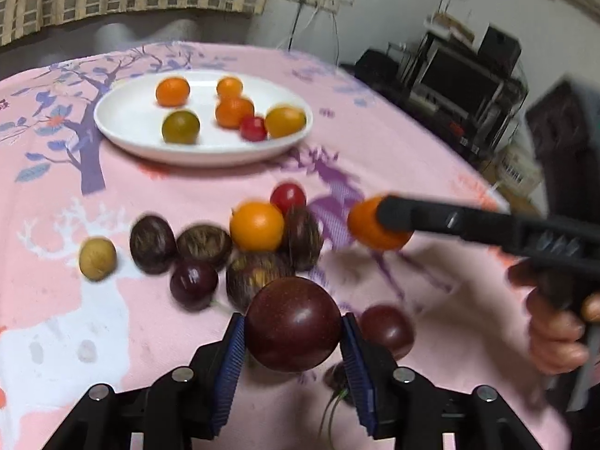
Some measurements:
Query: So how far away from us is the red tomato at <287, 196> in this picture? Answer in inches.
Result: 8.5 inches
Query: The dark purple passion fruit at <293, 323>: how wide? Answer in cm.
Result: 3.9 centimetres
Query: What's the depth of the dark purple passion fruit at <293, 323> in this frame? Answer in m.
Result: 0.107 metres
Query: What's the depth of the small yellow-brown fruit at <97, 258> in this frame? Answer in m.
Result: 0.144 metres
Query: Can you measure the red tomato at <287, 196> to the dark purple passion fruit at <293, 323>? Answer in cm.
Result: 12.9 centimetres
